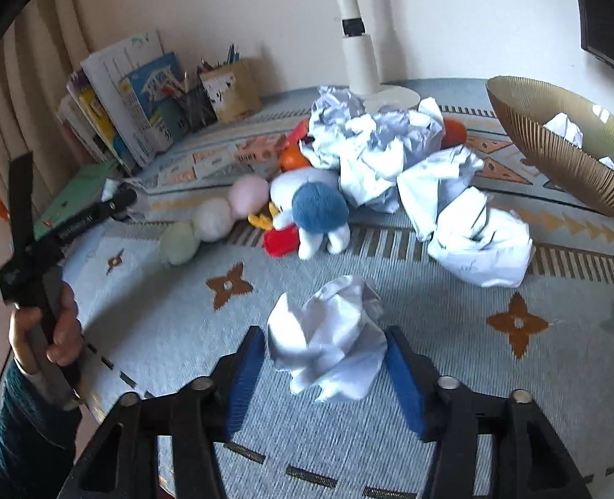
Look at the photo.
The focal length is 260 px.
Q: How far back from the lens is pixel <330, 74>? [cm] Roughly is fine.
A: Depth: 42 centimetres.
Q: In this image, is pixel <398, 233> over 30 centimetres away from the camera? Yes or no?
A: no
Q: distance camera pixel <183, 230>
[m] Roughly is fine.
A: Somewhere near 0.22 metres.
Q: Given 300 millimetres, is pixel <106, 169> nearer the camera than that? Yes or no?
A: no
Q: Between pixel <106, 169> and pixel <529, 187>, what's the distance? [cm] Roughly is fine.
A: ~67 centimetres
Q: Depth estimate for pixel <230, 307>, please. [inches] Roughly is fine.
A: 7 inches.
